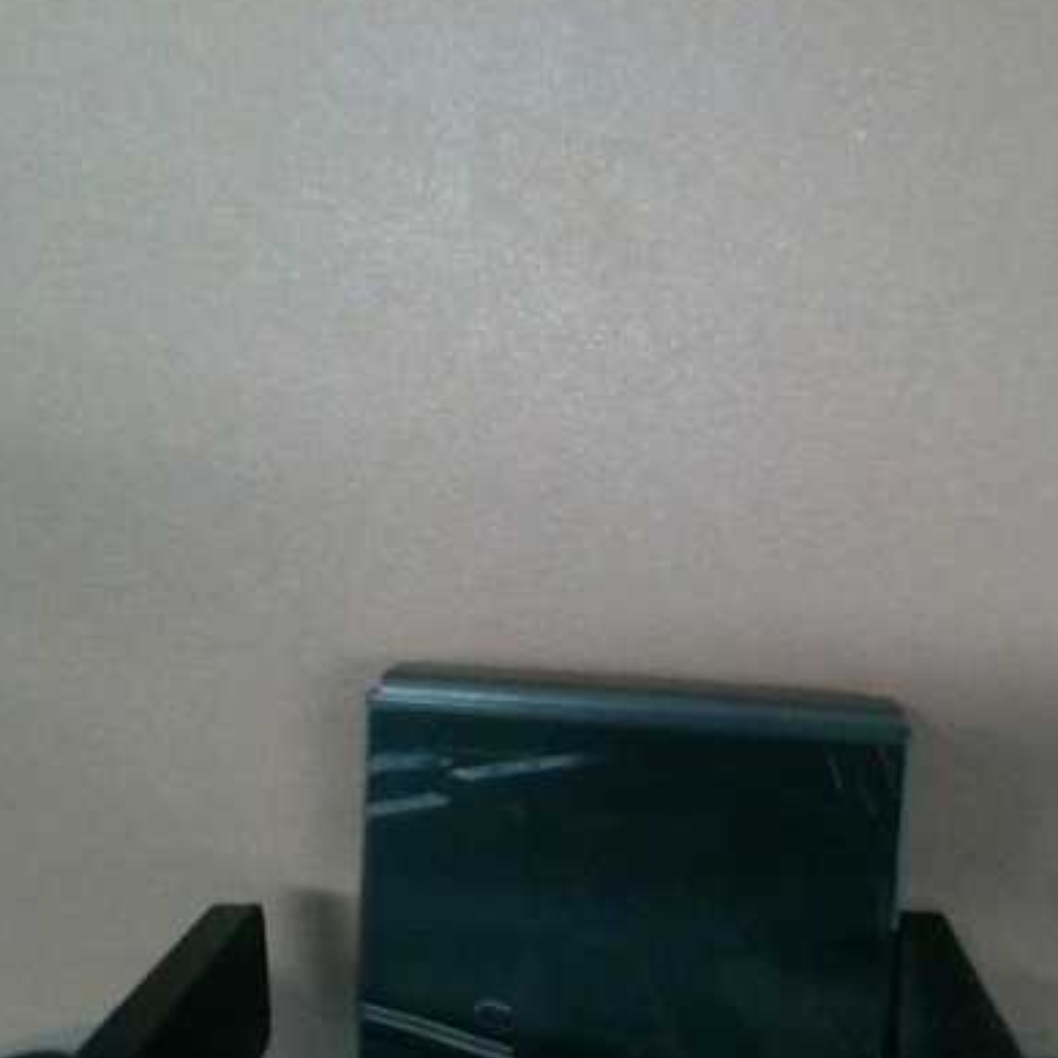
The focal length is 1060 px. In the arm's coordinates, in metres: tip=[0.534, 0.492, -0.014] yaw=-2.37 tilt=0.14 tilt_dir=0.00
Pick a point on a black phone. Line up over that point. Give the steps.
Black phone: at (628, 944)
Where the gripper would land: (586, 936)
Offset right in the picture ≈ 0.009 m
Offset up in the picture ≈ 0.006 m
Picture right, in the arm's axes = (cos(yaw), sin(yaw)) = (cos(-2.37), sin(-2.37)) = (-0.717, -0.697)
Picture up, in the arm's axes = (-sin(yaw), cos(yaw)) = (0.697, -0.717)
Move = offset right × picture right + offset up × picture up = 0.009 × (-0.717, -0.697) + 0.006 × (0.697, -0.717) = (-0.002, -0.011) m
Goal = tip + move = (0.534, 0.492) + (-0.002, -0.011) = (0.532, 0.481) m
Length of the move = √((-0.002)² + (-0.011)²) = 0.011 m
Lined up before moving (within 0.02 m)? 0.011 < 0.02, so yes
